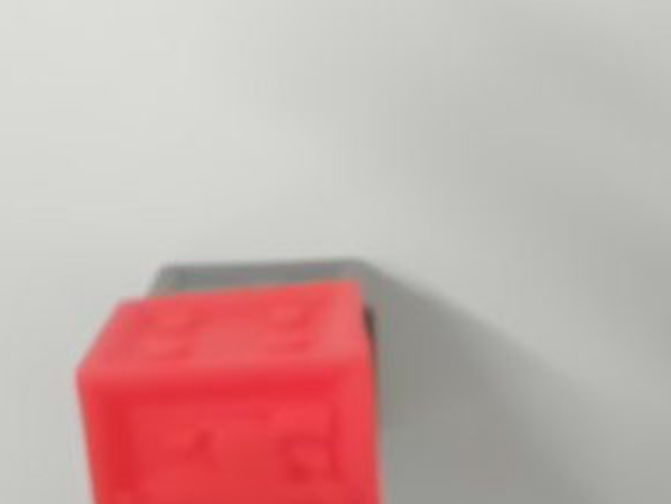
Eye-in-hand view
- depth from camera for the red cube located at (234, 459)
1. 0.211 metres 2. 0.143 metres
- 1
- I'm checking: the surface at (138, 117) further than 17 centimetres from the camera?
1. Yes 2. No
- 1
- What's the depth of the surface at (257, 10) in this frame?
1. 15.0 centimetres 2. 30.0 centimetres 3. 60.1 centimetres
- 2
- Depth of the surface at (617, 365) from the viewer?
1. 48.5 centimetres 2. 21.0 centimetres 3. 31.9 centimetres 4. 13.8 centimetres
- 3
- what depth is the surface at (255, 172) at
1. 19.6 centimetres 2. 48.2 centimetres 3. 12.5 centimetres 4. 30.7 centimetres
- 4
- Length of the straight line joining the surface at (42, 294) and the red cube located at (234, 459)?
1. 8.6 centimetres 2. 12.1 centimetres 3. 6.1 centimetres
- 2
